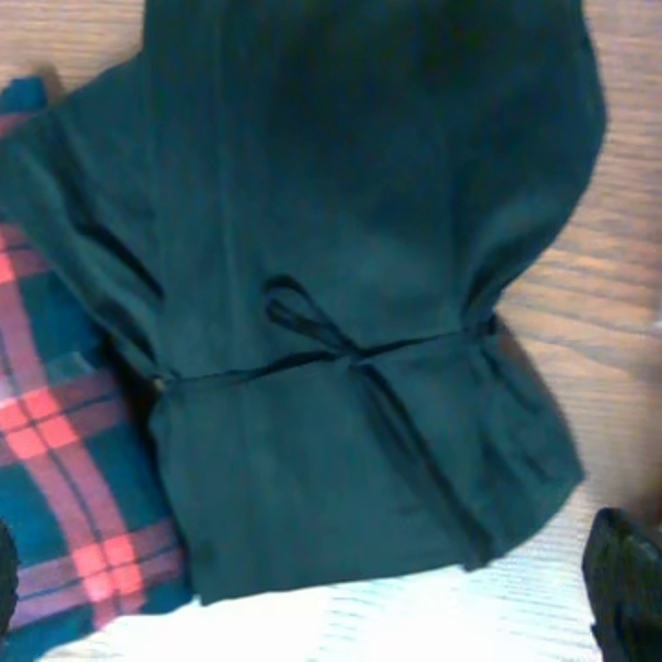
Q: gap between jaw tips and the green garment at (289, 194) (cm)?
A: 19.4 cm
